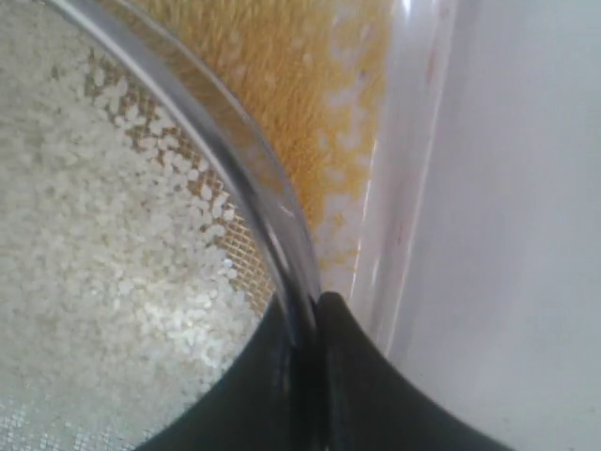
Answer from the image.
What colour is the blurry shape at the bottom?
It is black.

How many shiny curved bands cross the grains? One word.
One

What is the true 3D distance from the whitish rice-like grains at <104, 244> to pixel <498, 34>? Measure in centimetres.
About 13.6 cm.

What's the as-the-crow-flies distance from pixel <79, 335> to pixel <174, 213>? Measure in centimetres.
About 5.2 cm.

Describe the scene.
A close-up shows many small whitish grains or flakes spread over a tan, mesh-like surface, with an amber patch near the top. A clear, shiny curved edge or tube sweeps across them down to a dark, blurry shape at the bottom. A pale raised border and a plain light grey surface lie on the right.

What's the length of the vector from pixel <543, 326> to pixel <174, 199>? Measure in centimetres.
About 13.5 cm.

